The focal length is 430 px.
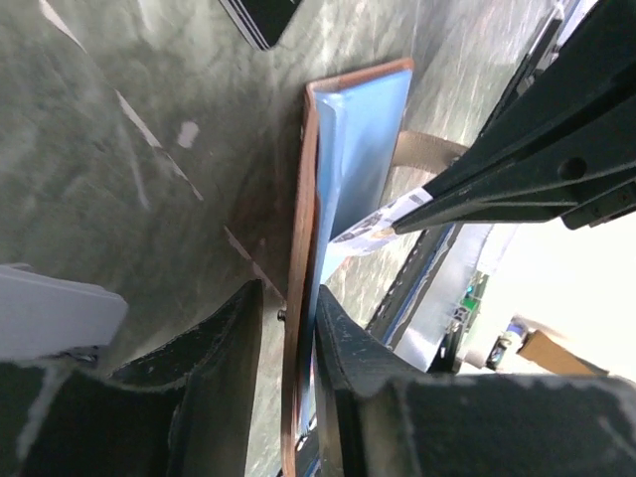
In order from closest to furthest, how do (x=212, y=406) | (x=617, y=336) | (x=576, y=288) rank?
(x=212, y=406)
(x=576, y=288)
(x=617, y=336)

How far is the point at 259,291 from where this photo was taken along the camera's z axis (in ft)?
0.514

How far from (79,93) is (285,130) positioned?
0.075 metres

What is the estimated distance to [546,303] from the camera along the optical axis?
206.0 centimetres

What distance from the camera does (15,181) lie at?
81 mm

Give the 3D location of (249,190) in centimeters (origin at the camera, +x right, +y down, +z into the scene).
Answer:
(-2.3, -1.6, 14.6)

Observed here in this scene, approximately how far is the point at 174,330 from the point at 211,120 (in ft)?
0.228

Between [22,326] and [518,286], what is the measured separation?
2224mm

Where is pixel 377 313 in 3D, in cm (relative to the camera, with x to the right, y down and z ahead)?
(4.8, 6.1, 35.3)

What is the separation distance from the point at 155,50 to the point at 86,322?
6.4cm

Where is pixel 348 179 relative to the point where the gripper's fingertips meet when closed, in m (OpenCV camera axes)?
(0.024, -0.044, 0.037)

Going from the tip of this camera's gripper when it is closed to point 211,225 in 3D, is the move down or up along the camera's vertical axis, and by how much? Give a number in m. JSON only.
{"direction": "up", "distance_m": 0.023}

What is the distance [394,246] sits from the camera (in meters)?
0.318

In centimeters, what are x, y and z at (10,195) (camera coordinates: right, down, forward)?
(-6.1, -0.8, 8.2)

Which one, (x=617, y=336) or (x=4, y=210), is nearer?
(x=4, y=210)

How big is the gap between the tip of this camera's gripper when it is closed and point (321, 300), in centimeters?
2.4

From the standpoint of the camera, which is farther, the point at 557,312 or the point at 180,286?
the point at 557,312

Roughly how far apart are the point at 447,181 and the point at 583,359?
265.0 centimetres

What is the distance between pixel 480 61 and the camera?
31.6 centimetres

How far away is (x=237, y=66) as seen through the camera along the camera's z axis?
0.389 ft

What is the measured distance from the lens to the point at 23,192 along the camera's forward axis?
0.274 feet

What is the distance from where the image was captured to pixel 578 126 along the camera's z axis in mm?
159

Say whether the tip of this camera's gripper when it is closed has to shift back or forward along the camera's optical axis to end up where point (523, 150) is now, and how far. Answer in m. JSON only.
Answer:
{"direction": "forward", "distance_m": 0.023}

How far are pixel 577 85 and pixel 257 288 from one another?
13.1 cm

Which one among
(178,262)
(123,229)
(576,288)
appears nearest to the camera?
(123,229)

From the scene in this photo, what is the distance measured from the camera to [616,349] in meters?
2.114

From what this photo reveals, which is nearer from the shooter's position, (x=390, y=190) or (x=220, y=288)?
(x=220, y=288)
